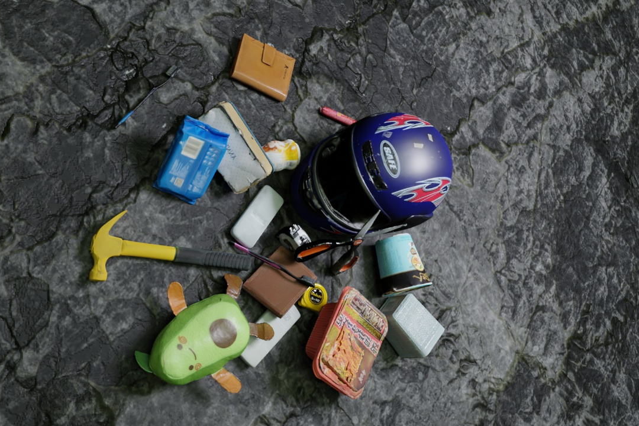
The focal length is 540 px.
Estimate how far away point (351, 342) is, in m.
1.038
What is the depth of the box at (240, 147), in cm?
105.1
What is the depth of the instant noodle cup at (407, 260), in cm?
118.3
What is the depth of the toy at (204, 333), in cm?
96.5
